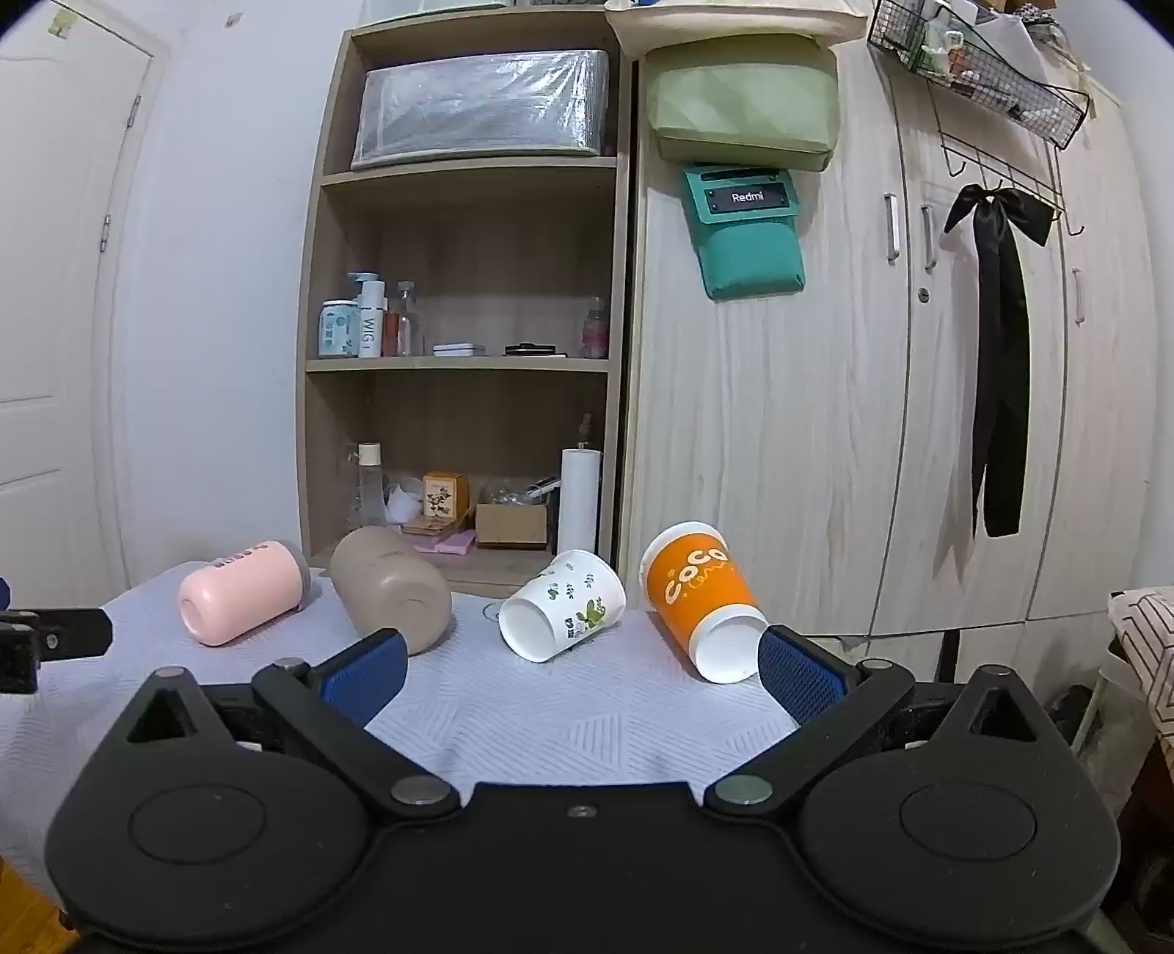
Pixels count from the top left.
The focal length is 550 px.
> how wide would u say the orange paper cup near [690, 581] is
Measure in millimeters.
The real-world width of the orange paper cup near [690, 581] is close to 67 mm.
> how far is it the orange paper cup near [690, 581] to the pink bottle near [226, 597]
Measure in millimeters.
A string stretched from the orange paper cup near [690, 581] to the pink bottle near [226, 597] would measure 349 mm.
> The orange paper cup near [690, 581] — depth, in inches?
Relative to the camera, the orange paper cup near [690, 581] sits at a depth of 15.7 in.
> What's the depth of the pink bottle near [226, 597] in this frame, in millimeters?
The pink bottle near [226, 597] is at a depth of 337 mm.
